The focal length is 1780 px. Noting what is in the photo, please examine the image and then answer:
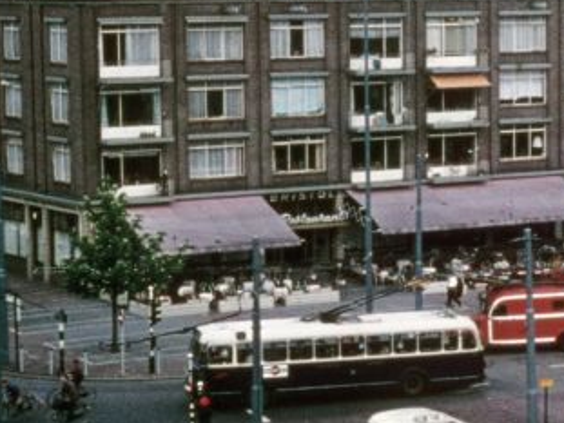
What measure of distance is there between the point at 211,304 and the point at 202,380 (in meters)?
25.8

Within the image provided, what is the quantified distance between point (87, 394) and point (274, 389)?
6.25m

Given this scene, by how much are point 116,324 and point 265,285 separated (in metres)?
12.9

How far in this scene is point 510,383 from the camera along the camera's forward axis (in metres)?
59.9

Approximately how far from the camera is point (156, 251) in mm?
67381

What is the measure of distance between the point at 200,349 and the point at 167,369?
7.17 metres

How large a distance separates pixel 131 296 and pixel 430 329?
1425 cm

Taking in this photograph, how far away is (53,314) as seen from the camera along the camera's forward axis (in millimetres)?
74944

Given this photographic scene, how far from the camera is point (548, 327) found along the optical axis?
2582 inches

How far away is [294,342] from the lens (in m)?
56.3

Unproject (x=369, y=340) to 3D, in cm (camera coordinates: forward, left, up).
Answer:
(5675, -277, -412)

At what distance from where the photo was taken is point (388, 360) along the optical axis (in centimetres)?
5695

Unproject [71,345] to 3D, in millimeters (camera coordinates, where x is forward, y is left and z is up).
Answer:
(67868, 7904, -5075)

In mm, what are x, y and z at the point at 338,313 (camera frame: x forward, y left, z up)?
(55464, -1748, -3170)

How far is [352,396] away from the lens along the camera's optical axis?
189ft

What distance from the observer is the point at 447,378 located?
5744 centimetres

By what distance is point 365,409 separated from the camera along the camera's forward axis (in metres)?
56.4

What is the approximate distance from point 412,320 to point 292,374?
4.44 meters
